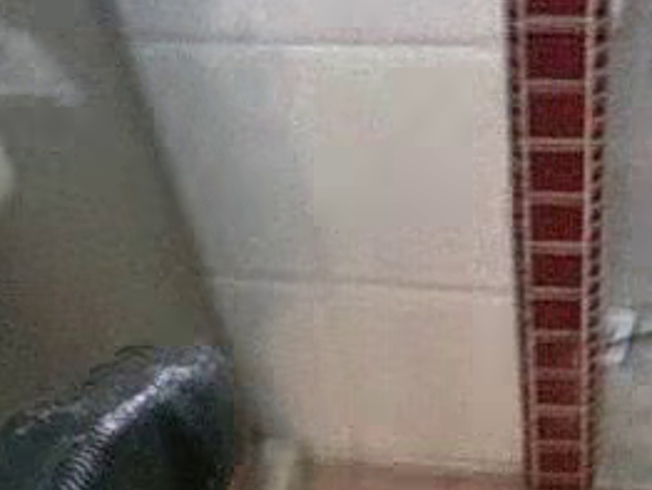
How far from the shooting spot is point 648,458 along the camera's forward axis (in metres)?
0.992

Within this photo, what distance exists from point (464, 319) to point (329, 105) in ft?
0.747

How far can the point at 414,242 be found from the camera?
0.844m

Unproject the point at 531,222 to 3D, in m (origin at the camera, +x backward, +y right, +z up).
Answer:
(-0.789, 0.161, 0.018)

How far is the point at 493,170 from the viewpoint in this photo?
774mm

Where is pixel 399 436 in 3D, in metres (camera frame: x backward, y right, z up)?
(-1.002, 0.073, -0.191)

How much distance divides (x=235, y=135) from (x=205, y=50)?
7.3cm

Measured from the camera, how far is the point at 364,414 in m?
0.996

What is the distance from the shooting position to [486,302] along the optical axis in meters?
0.863

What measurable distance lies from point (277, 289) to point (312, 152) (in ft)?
0.518

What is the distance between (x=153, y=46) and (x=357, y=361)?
337 millimetres

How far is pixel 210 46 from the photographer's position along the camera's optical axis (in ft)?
2.561

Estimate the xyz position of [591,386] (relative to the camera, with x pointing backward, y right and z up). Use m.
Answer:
(-0.884, 0.237, -0.127)

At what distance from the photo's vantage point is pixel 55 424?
3.05 inches

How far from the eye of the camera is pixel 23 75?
0.465 m

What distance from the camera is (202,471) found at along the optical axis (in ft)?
0.301
